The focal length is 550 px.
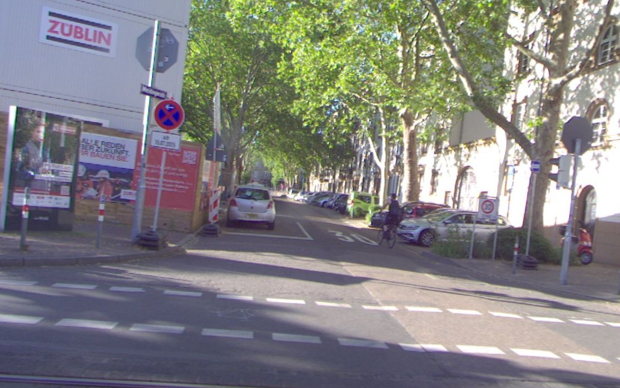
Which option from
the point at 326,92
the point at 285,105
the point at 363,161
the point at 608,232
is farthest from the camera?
the point at 363,161

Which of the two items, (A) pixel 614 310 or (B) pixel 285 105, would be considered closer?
(A) pixel 614 310

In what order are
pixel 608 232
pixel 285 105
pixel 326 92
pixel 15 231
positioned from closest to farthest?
pixel 15 231 < pixel 608 232 < pixel 326 92 < pixel 285 105

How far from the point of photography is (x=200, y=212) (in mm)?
18208

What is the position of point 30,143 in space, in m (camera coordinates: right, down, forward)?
(-5.48, -0.95, 11.50)

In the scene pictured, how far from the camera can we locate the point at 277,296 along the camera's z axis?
8.04 metres

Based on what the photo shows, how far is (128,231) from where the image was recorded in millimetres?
14338

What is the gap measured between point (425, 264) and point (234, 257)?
535 centimetres

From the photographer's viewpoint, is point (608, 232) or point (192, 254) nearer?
point (192, 254)

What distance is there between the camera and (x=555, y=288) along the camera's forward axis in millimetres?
12426

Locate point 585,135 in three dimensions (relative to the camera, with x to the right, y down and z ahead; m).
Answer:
(6.75, -1.39, 12.92)

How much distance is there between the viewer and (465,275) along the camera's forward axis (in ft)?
43.0

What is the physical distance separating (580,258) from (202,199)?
39.6 ft

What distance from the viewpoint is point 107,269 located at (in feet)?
29.6

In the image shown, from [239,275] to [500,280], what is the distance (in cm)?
663

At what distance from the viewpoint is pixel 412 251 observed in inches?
707

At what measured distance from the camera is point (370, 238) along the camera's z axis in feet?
71.1

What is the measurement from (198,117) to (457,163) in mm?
42113

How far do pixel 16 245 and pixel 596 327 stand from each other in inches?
375

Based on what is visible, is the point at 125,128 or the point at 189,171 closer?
the point at 189,171

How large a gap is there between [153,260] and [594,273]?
1174 centimetres

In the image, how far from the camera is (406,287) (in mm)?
9911

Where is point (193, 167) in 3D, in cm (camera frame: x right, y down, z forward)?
(-328, -70, 1613)
